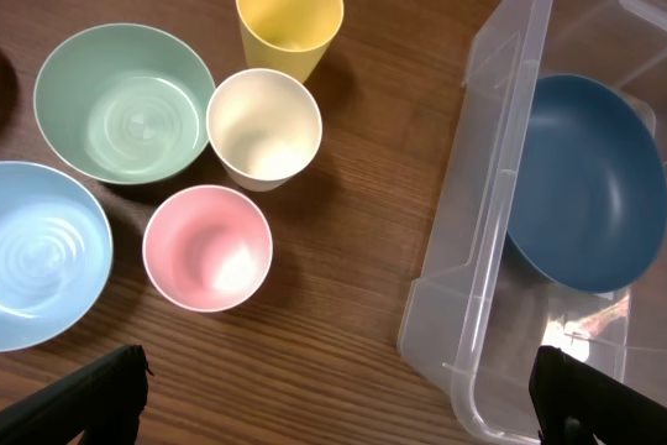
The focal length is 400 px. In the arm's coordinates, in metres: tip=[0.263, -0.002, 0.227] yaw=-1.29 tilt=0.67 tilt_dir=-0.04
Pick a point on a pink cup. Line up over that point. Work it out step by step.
Pink cup: at (208, 239)
Going straight down, the gripper lands at: (267, 312)
Gap right in the image ≈ -0.049 m
Gap up in the image ≈ 0.057 m
Image right, in the arm's axes = (cos(yaw), sin(yaw)) = (cos(-1.29), sin(-1.29)) = (0.277, -0.961)
Image up, in the arm's axes = (-sin(yaw), cos(yaw)) = (0.961, 0.277)
Move = gap right × image right + gap up × image up = -0.049 × (0.277, -0.961) + 0.057 × (0.961, 0.277) = (0.041, 0.063) m
Target = tip + move = (0.263, -0.002) + (0.041, 0.063) = (0.304, 0.061) m
Length of the move = √(0.041² + 0.063²) = 0.075 m
Lined up already (within 0.02 m)? 0.075 ≥ 0.02, so no
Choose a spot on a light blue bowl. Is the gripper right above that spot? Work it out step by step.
Light blue bowl: at (29, 240)
Going straight down, the gripper lands at: (267, 312)
Gap right in the image ≈ -0.177 m
Gap up in the image ≈ 0.052 m
Image right, in the arm's axes = (cos(yaw), sin(yaw)) = (cos(-1.29), sin(-1.29)) = (0.277, -0.961)
Image up, in the arm's axes = (-sin(yaw), cos(yaw)) = (0.961, 0.277)
Move = gap right × image right + gap up × image up = -0.177 × (0.277, -0.961) + 0.052 × (0.961, 0.277) = (0.001, 0.185) m
Target = tip + move = (0.263, -0.002) + (0.001, 0.185) = (0.264, 0.183) m
Length of the move = √(0.001² + 0.185²) = 0.185 m
Lined up (within 0.02 m)? 0.185 ≥ 0.02, so no
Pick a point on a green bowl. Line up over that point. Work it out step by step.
Green bowl: at (125, 84)
Going straight down, the gripper lands at: (267, 312)
Gap right in the image ≈ -0.123 m
Gap up in the image ≈ 0.181 m
Image right, in the arm's axes = (cos(yaw), sin(yaw)) = (cos(-1.29), sin(-1.29)) = (0.277, -0.961)
Image up, in the arm's axes = (-sin(yaw), cos(yaw)) = (0.961, 0.277)
Move = gap right × image right + gap up × image up = -0.123 × (0.277, -0.961) + 0.181 × (0.961, 0.277) = (0.140, 0.168) m
Target = tip + move = (0.263, -0.002) + (0.140, 0.168) = (0.403, 0.166) m
Length of the move = √(0.140² + 0.168²) = 0.219 m
Lined up already (within 0.02 m)? 0.219 ≥ 0.02, so no
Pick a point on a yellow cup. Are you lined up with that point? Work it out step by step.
Yellow cup: at (289, 26)
Going straight down, the gripper lands at: (267, 312)
Gap right in the image ≈ 0.006 m
Gap up in the image ≈ 0.246 m
Image right, in the arm's axes = (cos(yaw), sin(yaw)) = (cos(-1.29), sin(-1.29)) = (0.277, -0.961)
Image up, in the arm's axes = (-sin(yaw), cos(yaw)) = (0.961, 0.277)
Move = gap right × image right + gap up × image up = 0.006 × (0.277, -0.961) + 0.246 × (0.961, 0.277) = (0.238, 0.062) m
Target = tip + move = (0.263, -0.002) + (0.238, 0.062) = (0.501, 0.060) m
Length of the move = √(0.238² + 0.062²) = 0.246 m
Lined up (within 0.02 m)? 0.246 ≥ 0.02, so no
